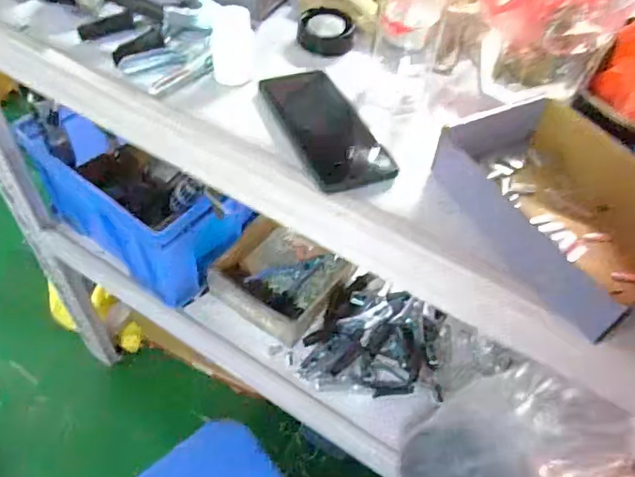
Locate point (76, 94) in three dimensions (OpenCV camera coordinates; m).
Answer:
(-0.270, -0.162, 0.580)

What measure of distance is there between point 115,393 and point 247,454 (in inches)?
30.95

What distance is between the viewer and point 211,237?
84.4 cm

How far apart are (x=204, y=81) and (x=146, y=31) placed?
96 millimetres

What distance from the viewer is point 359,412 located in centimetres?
81.5

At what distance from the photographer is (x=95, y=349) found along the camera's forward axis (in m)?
1.377

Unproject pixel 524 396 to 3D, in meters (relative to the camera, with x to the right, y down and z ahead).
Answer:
(0.204, 0.156, 0.531)

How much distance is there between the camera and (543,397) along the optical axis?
523 millimetres

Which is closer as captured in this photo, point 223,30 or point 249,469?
point 223,30

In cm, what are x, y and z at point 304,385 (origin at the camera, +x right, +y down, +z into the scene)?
(-2.1, 22.7, 81.9)

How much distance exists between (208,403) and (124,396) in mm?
228

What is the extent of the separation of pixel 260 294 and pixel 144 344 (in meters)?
0.653

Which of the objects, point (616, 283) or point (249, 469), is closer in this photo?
point (616, 283)

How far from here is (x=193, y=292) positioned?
0.893 m

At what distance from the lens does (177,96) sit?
50.8 centimetres

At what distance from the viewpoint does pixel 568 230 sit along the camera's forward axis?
444 mm

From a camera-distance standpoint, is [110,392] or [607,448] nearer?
[607,448]

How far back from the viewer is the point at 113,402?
1398mm

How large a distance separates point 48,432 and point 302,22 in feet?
3.997

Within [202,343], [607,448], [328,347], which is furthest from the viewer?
[202,343]

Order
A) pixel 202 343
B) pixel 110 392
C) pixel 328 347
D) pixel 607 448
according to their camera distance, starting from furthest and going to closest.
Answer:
pixel 110 392
pixel 202 343
pixel 328 347
pixel 607 448

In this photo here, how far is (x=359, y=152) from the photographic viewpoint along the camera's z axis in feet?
1.625

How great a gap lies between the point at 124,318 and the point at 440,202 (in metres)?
1.169
